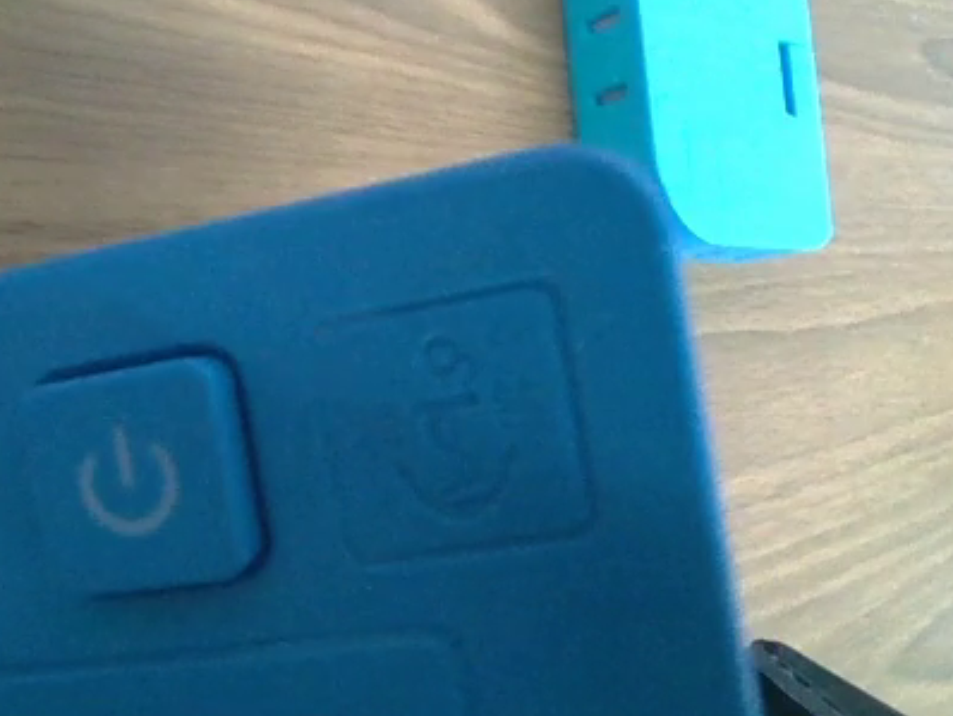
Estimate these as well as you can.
If the image is cropped to the columns between its right edge and the small teal block located at (690, 46)'s center, is the blue plug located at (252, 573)'s center inside the crop?
Answer:
No.
If the blue plug were slid sideways to the farther side edge of the photo, which edge would it reach, right or left?
Answer:
Right.
Measuring distance in pixels from the image's bottom edge, which of the small teal block located at (690, 46) or the blue plug is closer?
Answer:
The blue plug.
Panning which way, right or left, would bring the small teal block located at (690, 46) through the centre of the view before it exits?
Answer:
Right.
To make 'the blue plug is ___ the camera than the small teal block located at (690, 46)' true, which would you put in the blank, farther from or closer to?
Answer:
Closer to.
With y measured upward from the image's bottom edge, is the y of the blue plug greater than the y of the small teal block located at (690, 46)?
Answer:
No.
